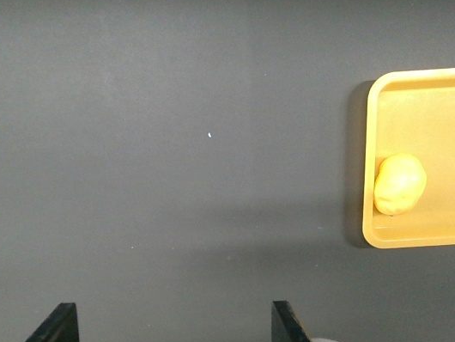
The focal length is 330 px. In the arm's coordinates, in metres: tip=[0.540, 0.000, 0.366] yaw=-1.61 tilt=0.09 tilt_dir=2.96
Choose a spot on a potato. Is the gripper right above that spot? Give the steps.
Potato: at (399, 184)
Going straight down, the gripper lands at: (193, 196)
Offset right in the image ≈ 0.296 m
Offset up in the image ≈ 0.023 m
Image right, in the arm's axes = (cos(yaw), sin(yaw)) = (cos(-1.61), sin(-1.61)) = (-0.039, -0.999)
Image up, in the arm's axes = (-sin(yaw), cos(yaw)) = (0.999, -0.039)
Move = offset right × image right + offset up × image up = 0.296 × (-0.039, -0.999) + 0.023 × (0.999, -0.039) = (0.011, -0.297) m
Goal = tip + move = (0.540, 0.000) + (0.011, -0.297) = (0.551, -0.297) m
Distance to move = √(0.011² + (-0.297)²) = 0.297 m
Lined up (within 0.02 m)? 0.297 ≥ 0.02, so no
